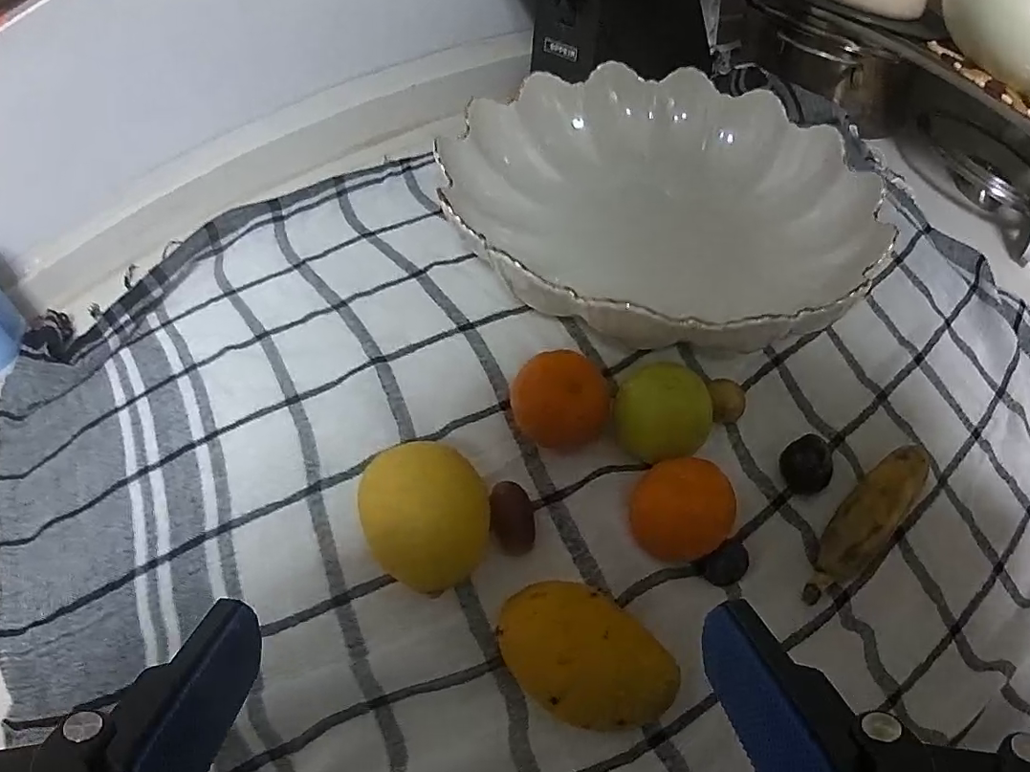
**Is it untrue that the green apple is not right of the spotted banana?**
no

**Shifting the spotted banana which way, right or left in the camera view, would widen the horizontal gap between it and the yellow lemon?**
right

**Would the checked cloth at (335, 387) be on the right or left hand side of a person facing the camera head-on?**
right

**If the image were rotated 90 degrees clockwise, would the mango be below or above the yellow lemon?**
below

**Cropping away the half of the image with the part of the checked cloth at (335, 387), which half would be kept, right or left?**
right

